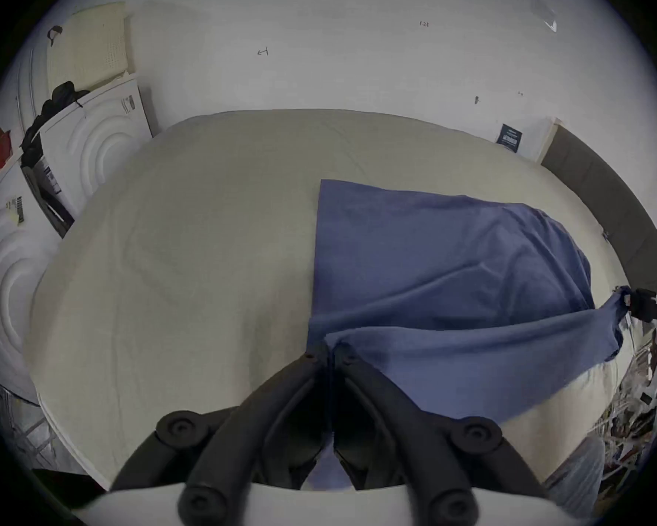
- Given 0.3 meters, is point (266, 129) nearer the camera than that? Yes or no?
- no
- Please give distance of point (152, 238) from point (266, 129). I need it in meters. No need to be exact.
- 0.45 meters
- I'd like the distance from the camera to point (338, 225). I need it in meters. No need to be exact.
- 0.27 meters
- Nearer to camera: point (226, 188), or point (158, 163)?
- point (226, 188)
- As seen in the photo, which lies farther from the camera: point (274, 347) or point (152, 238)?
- point (152, 238)
